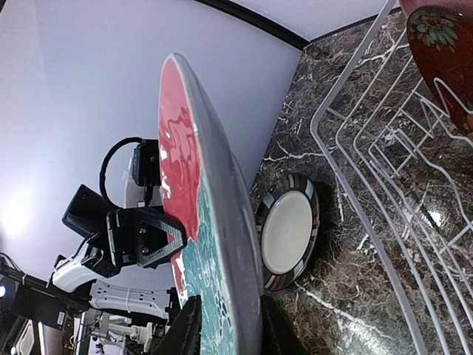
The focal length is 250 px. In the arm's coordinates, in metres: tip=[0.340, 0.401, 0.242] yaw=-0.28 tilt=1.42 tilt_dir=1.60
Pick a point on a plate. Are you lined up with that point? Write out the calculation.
Plate: pixel (288, 210)
Going straight down, the gripper lands at: (441, 304)
Gap right in the image ≈ -0.198 m
Gap up in the image ≈ 0.259 m
Image right, in the arm's axes = (cos(yaw), sin(yaw)) = (cos(-0.28), sin(-0.28)) = (0.961, -0.276)
Image up, in the arm's axes = (-sin(yaw), cos(yaw)) = (0.276, 0.961)
Move = gap right × image right + gap up × image up = -0.198 × (0.961, -0.276) + 0.259 × (0.276, 0.961) = (-0.119, 0.304) m
Target = tip + move = (0.340, 0.401) + (-0.119, 0.304) = (0.221, 0.705) m
Length of the move = √((-0.119)² + 0.304²) = 0.326 m
Lined up (within 0.02 m)? 0.326 ≥ 0.02, so no
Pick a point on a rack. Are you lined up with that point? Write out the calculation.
Rack: pixel (396, 144)
Going straight down, the gripper lands at: (441, 304)
Gap right in the image ≈ 0.036 m, after correcting for the viewing angle (in raw pixels, the point is left of the landing spot)
Gap up in the image ≈ 0.204 m
Image right, in the arm's axes = (cos(yaw), sin(yaw)) = (cos(-0.28), sin(-0.28)) = (0.961, -0.276)
Image up, in the arm's axes = (-sin(yaw), cos(yaw)) = (0.276, 0.961)
Move = gap right × image right + gap up × image up = 0.036 × (0.961, -0.276) + 0.204 × (0.276, 0.961) = (0.091, 0.186) m
Target = tip + move = (0.340, 0.401) + (0.091, 0.186) = (0.431, 0.587) m
Length of the move = √(0.091² + 0.186²) = 0.207 m
Lined up (within 0.02 m)? 0.207 ≥ 0.02, so no
